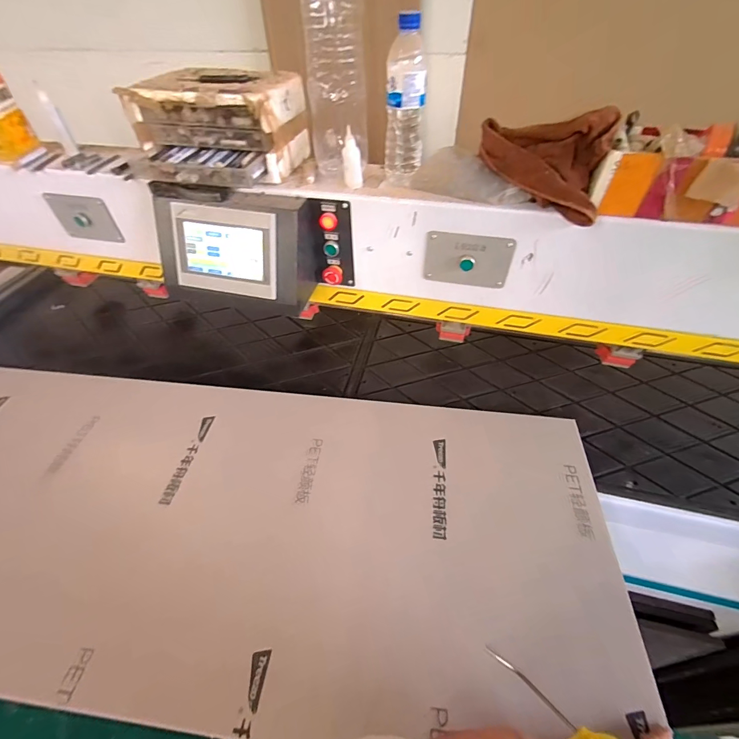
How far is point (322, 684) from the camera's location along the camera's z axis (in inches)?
23.17

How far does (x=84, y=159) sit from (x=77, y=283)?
1.753 ft

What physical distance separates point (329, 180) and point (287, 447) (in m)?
0.561

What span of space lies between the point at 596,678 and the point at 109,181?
121.3cm

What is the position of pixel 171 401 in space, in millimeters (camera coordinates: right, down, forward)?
(-495, 79, 922)

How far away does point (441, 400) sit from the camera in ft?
3.027

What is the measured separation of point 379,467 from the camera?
779 millimetres

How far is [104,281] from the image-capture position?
129.8 centimetres

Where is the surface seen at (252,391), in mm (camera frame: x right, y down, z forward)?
(-301, 57, 954)

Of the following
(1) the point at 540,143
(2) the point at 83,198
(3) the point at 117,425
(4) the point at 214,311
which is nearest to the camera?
(1) the point at 540,143

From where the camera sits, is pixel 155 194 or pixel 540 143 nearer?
pixel 540 143

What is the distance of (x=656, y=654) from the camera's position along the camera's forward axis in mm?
889

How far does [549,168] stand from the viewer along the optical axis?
55.3cm

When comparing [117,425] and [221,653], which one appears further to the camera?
[117,425]

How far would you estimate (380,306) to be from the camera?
80.3 centimetres

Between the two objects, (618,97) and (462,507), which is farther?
(618,97)

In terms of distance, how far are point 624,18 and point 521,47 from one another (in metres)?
0.250

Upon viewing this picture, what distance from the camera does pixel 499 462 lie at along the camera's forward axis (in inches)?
31.46

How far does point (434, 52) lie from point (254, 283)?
134.7 centimetres

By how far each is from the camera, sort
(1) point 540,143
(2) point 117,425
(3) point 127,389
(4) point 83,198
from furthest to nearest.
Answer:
(3) point 127,389, (2) point 117,425, (4) point 83,198, (1) point 540,143

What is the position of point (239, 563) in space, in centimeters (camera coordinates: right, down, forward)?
(-23.6, 35.3, 67.3)

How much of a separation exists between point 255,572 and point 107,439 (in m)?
0.476

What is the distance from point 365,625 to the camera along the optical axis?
0.645 m
